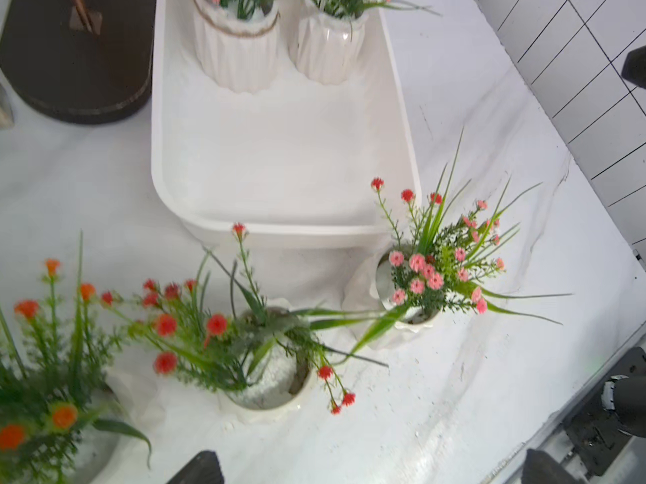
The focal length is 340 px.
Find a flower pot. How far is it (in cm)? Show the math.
Position in the image: (236, 45)
Endpoints: (194, 37), (278, 37)
Span in the image = 278 − 194 = 84 px
True span ≈ 8.9 cm
Depth = focal length × true span ÷ span in the image = 340 × 8.9 ÷ 84 = 36.0 cm
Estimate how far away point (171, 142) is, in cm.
31.3
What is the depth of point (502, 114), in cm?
56.6
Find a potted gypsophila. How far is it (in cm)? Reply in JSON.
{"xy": [3, 422], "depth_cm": 14.2}
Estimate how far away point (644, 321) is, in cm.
53.1
